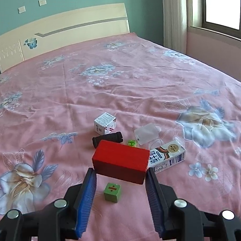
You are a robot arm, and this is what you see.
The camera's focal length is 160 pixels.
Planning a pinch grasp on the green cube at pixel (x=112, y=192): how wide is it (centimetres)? 3.6 centimetres
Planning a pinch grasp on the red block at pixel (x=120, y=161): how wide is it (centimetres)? 2.6 centimetres
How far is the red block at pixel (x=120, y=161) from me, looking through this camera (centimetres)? 11.3 centimetres
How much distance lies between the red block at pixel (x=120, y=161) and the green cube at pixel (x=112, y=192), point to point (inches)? 9.2 inches
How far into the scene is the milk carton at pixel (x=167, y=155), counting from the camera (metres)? 0.375 metres
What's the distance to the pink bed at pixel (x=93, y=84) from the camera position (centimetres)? 80.1 centimetres
